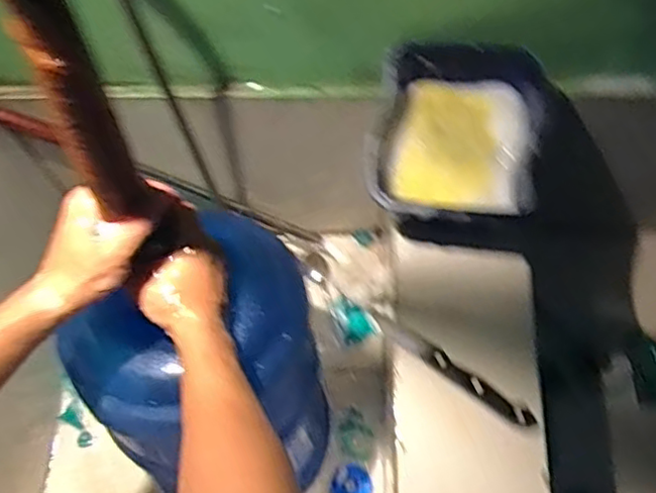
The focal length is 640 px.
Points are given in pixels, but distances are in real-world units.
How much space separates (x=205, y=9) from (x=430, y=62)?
246 millimetres

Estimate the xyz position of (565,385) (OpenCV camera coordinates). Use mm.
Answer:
(342, 200, 920)

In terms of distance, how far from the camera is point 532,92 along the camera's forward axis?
67.9 centimetres

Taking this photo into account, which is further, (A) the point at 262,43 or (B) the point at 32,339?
(A) the point at 262,43

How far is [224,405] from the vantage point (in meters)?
0.451

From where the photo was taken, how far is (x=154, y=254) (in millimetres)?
542

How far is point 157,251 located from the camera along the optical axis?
21.34 inches

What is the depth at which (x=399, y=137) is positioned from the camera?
66.9 cm

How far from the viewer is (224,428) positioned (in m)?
0.431

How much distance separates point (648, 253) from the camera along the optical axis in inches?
39.73

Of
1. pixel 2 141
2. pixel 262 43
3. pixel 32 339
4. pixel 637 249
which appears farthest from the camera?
pixel 637 249

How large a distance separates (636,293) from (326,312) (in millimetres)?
486

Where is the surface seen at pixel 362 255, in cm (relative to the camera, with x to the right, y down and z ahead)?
(5.4, 1.3, 98.8)

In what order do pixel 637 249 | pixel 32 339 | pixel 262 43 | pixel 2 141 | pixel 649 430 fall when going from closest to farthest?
pixel 32 339 < pixel 262 43 < pixel 2 141 < pixel 649 430 < pixel 637 249

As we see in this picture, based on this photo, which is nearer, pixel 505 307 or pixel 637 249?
pixel 505 307

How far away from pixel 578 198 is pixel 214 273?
0.687 meters

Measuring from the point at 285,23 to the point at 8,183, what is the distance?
0.429m

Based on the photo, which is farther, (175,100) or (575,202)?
(575,202)

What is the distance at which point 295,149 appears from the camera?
1028 mm

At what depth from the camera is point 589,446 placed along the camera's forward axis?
865 millimetres

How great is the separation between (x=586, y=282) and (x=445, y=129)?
0.482m

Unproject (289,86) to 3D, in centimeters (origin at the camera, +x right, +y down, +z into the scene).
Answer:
(-4.7, -19.5, 77.9)

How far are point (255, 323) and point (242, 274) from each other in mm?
48
